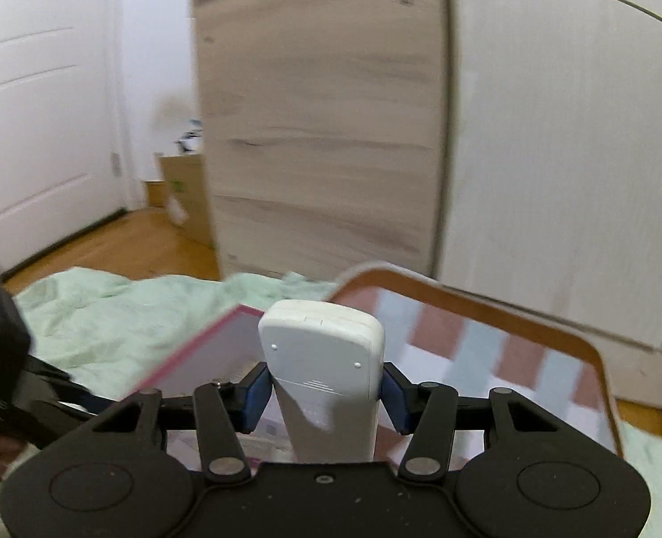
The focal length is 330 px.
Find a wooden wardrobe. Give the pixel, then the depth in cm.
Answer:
(319, 142), 45.2 cm

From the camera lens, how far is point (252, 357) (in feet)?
1.504

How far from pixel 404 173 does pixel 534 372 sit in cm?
33.1

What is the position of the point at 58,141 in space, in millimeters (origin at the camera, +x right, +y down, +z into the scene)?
(-1041, -526, 885)

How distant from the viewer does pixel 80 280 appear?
0.631 metres

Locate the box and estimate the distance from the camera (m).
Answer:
(204, 356), 0.374 m

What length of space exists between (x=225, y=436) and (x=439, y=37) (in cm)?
42.1

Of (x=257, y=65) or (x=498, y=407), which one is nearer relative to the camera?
(x=498, y=407)

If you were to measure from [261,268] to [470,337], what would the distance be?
0.402 m

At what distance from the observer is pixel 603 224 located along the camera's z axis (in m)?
0.287

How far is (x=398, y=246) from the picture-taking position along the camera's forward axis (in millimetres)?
473

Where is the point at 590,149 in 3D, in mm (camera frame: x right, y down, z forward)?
(281, -137, 261)

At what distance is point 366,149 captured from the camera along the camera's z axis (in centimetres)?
42.4

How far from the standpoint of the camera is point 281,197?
1.749ft

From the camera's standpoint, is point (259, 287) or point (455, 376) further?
point (259, 287)

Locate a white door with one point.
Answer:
(38, 120)

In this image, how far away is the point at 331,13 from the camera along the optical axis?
13.46 inches

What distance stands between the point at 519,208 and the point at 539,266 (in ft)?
0.260

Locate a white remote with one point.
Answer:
[323, 365]

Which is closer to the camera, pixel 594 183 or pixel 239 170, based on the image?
pixel 594 183

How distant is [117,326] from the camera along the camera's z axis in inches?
21.69
